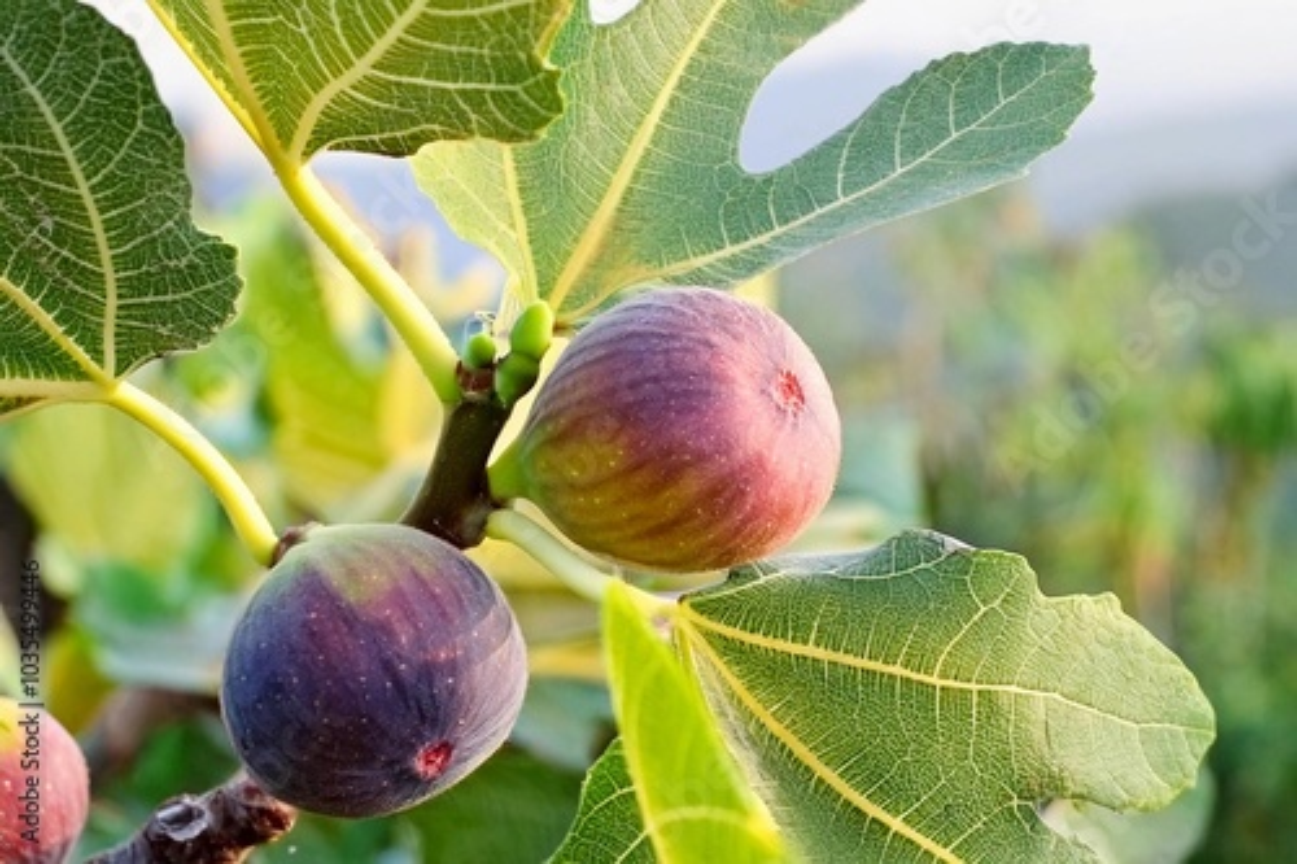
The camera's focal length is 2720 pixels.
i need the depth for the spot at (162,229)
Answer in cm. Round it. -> It's 41cm away.
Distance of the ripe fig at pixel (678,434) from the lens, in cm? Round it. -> Its depth is about 39cm.
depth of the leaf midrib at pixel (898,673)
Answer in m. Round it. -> 0.43m or so.
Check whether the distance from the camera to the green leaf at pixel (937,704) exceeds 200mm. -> Yes
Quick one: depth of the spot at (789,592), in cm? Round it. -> Approximately 43cm.
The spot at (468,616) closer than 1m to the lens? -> Yes
